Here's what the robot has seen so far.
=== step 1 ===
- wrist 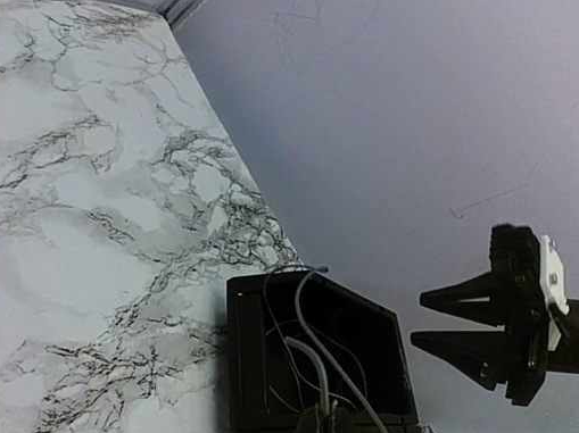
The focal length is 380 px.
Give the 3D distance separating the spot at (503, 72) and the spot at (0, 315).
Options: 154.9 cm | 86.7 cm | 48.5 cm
48.5 cm
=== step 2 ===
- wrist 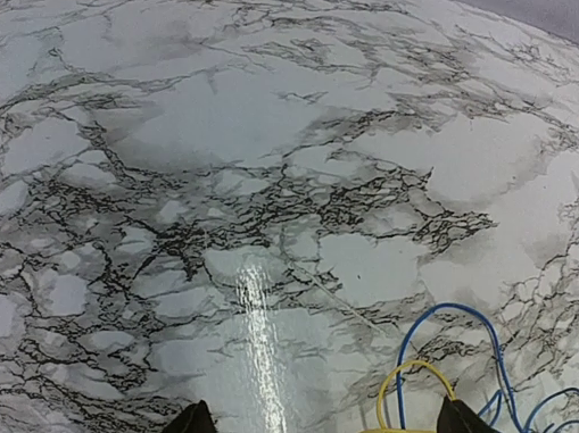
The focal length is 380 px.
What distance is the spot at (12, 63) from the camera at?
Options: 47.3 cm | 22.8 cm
22.8 cm
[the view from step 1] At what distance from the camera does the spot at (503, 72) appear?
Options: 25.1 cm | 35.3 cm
35.3 cm
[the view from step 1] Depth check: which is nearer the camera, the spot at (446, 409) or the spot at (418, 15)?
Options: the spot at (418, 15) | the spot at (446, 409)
the spot at (418, 15)
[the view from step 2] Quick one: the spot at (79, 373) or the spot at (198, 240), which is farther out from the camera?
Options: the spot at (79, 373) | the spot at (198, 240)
the spot at (198, 240)
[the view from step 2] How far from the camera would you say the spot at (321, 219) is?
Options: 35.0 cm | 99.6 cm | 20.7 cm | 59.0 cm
20.7 cm
